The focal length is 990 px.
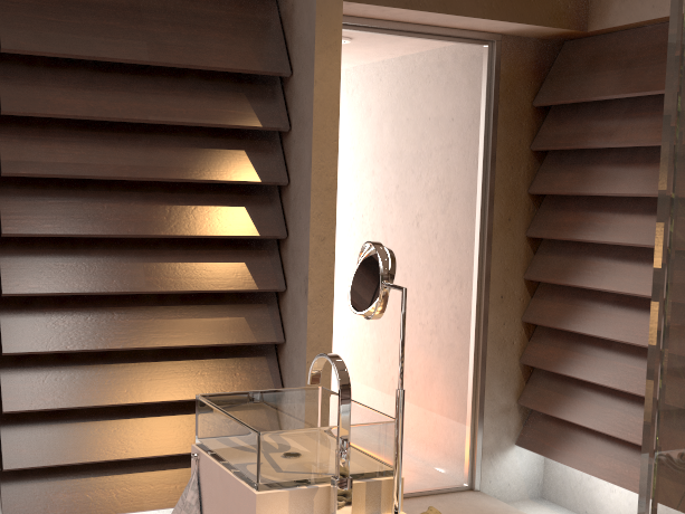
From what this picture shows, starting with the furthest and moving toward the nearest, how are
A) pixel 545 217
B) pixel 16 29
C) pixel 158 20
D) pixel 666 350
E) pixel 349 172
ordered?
pixel 545 217 > pixel 349 172 > pixel 158 20 > pixel 16 29 > pixel 666 350

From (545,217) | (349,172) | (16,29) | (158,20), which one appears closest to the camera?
(16,29)

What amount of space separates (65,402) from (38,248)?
51 cm

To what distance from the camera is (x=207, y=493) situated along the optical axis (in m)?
2.29

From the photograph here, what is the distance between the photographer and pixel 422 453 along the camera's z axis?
429 cm

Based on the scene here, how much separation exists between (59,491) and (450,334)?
1807mm

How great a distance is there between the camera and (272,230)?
11.5 ft

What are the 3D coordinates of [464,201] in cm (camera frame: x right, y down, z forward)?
(52, -24, 429)

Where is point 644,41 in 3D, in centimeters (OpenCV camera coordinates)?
(118, -84, 393)

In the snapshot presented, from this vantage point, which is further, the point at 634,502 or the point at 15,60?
the point at 634,502

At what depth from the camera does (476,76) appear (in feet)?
14.0

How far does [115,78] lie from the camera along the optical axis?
10.8 ft

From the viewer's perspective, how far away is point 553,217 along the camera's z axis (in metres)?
4.30

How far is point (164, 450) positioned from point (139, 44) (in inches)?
54.1

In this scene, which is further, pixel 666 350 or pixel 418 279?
pixel 418 279

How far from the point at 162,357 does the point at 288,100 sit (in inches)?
39.8

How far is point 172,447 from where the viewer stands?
341 centimetres

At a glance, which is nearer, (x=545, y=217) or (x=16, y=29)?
(x=16, y=29)

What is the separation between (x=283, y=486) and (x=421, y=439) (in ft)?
7.54

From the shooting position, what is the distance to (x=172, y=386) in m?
3.41

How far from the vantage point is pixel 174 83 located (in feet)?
11.1

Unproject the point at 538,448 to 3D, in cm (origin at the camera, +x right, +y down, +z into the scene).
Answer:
(86, 84, 432)

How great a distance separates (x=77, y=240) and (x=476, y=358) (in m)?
1.89
